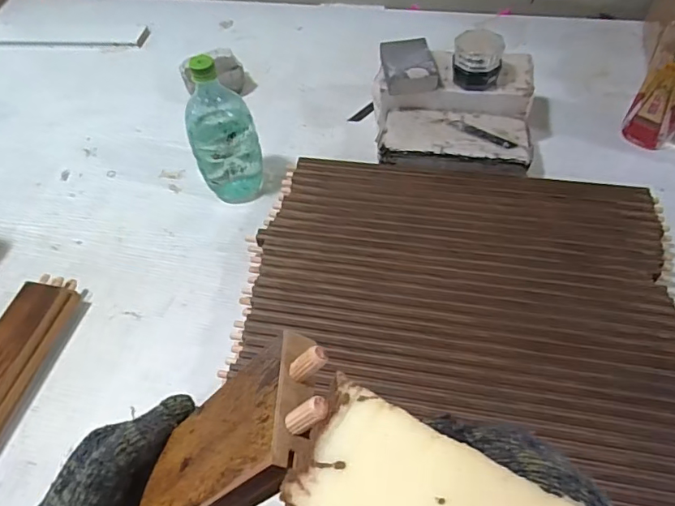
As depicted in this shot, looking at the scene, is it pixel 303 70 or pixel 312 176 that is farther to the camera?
pixel 303 70

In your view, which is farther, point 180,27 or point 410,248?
point 180,27

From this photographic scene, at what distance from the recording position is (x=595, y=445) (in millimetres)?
469

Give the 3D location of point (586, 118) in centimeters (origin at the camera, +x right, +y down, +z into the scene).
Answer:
(40.3, -21.7, 82.2)

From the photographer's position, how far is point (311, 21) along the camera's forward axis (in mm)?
1069

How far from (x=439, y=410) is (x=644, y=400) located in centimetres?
19.5

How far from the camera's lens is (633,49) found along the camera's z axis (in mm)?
930

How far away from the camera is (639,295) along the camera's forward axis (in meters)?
0.553

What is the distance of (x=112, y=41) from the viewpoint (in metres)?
1.051

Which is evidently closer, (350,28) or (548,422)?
(548,422)

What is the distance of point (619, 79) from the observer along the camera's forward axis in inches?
34.29

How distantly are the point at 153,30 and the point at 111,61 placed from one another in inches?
4.78

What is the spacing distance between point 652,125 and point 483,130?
25.2 cm

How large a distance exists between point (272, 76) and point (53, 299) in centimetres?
56.0

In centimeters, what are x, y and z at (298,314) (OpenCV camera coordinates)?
(-4.3, 6.7, 55.9)

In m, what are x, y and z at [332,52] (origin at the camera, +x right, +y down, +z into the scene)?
(-0.010, -0.393, 0.996)

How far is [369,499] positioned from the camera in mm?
151

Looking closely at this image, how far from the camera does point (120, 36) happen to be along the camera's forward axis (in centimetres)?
106.4

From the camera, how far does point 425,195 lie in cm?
66.7

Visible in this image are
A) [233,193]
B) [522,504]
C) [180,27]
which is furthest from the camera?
[180,27]

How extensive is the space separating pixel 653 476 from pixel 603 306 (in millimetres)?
172

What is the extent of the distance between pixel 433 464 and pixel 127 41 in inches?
43.88

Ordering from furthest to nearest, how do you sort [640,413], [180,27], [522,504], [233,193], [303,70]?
[180,27] > [303,70] > [233,193] > [640,413] > [522,504]
